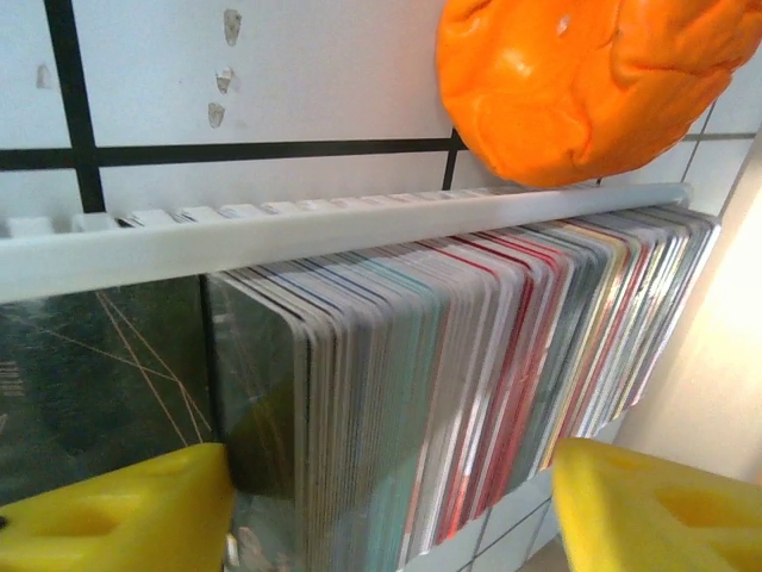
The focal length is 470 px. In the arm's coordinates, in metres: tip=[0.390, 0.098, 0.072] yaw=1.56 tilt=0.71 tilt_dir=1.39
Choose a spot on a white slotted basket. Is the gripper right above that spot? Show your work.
White slotted basket: pixel (298, 227)
Where the gripper would land: (391, 464)
Offset right in the picture ≈ -0.004 m
Offset up in the picture ≈ 0.047 m
Picture right, in the arm's axes = (cos(yaw), sin(yaw)) = (cos(1.56), sin(1.56)) = (0.011, 1.000)
Picture up, in the arm's axes = (-sin(yaw), cos(yaw)) = (-1.000, 0.011)
Move = offset right * picture right + offset up * picture up = -0.004 * (0.011, 1.000) + 0.047 * (-1.000, 0.011) = (-0.047, -0.003) m
Target = tip + move = (0.390, 0.098) + (-0.047, -0.003) = (0.343, 0.095) m
Distance to move = sqrt((-0.047)^2 + (-0.003)^2) = 0.047 m
Lined up (within 0.02 m)? 0.047 >= 0.02, so no
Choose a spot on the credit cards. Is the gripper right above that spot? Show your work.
Credit cards: pixel (453, 381)
Where the gripper would land: (391, 464)
Offset right in the picture ≈ 0.015 m
Offset up in the picture ≈ 0.014 m
Picture right, in the arm's axes = (cos(yaw), sin(yaw)) = (cos(1.56), sin(1.56)) = (0.011, 1.000)
Picture up, in the arm's axes = (-sin(yaw), cos(yaw)) = (-1.000, 0.011)
Move = offset right * picture right + offset up * picture up = 0.015 * (0.011, 1.000) + 0.014 * (-1.000, 0.011) = (-0.014, 0.015) m
Target = tip + move = (0.390, 0.098) + (-0.014, 0.015) = (0.376, 0.113) m
Distance to move = sqrt((-0.014)^2 + 0.015^2) = 0.021 m
Lined up (within 0.02 m)? 0.021 >= 0.02, so no
